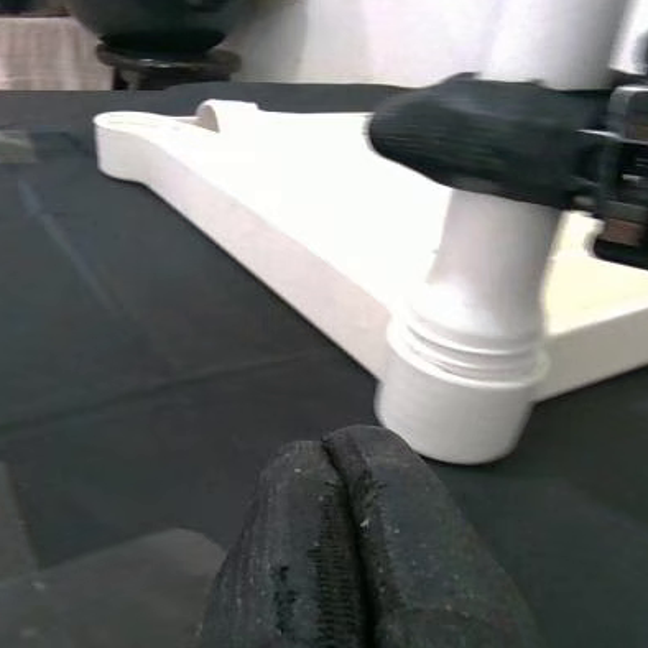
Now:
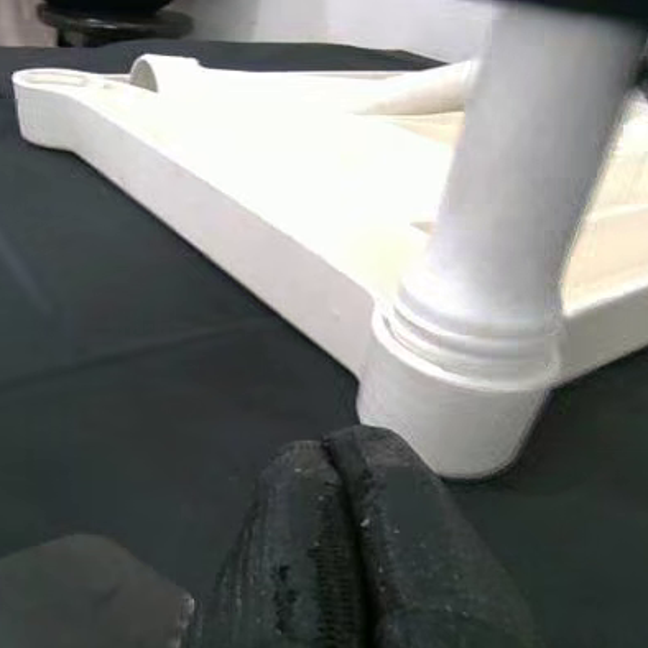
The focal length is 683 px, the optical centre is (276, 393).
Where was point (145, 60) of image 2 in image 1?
[209, 104]
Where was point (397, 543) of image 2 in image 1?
on the gripper
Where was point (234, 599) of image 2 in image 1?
on the gripper
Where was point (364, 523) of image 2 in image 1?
on the gripper
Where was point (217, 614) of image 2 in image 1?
on the gripper
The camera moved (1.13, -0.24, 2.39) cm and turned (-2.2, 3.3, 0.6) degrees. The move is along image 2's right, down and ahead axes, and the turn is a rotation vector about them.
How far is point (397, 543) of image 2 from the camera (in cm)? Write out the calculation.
In image 1: it moves with the camera, so can't triangulate
Estimated depth ≈ 6.7 cm
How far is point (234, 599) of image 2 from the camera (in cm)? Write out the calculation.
In image 1: it moves with the camera, so can't triangulate
Estimated depth ≈ 6.4 cm
